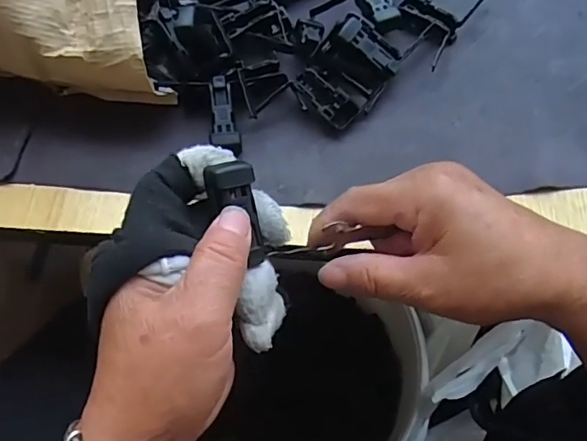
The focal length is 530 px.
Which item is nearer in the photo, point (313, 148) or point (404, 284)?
point (404, 284)

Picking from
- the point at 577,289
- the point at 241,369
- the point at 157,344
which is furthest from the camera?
the point at 241,369

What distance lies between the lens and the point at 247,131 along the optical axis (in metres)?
0.356

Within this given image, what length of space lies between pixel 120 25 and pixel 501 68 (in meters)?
0.254

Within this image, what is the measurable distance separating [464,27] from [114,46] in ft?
0.798

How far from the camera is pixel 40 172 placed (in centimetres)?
35.1

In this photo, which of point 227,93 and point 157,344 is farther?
point 227,93

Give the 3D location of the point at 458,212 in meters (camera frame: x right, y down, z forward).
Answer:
(0.072, -0.003, 0.231)

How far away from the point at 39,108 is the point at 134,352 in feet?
0.812

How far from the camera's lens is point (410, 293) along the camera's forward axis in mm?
243

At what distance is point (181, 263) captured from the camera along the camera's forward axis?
21.6 centimetres

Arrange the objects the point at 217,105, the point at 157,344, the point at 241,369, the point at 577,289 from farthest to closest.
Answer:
the point at 241,369 → the point at 217,105 → the point at 577,289 → the point at 157,344

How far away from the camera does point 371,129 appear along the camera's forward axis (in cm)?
34.9

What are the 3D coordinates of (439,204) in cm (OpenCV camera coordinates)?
(6.5, -0.7, 23.4)

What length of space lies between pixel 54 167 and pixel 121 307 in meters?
0.185

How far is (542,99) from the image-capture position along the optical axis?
0.351 meters

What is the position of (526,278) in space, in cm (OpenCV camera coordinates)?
(9.9, 2.5, 22.4)

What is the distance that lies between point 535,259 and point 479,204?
33 millimetres

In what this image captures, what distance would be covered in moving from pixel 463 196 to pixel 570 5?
245 mm

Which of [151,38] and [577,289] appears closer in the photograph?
[577,289]

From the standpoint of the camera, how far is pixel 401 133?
0.347 metres

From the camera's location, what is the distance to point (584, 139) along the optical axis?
33.4 centimetres

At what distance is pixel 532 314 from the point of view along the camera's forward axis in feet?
0.787
